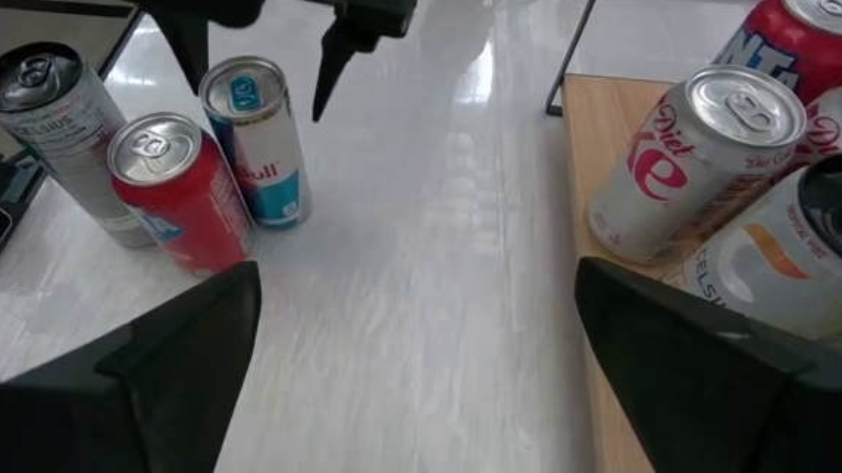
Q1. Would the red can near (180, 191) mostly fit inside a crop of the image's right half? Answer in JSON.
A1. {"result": "no"}

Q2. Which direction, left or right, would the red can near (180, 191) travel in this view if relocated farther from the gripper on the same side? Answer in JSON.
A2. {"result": "left"}

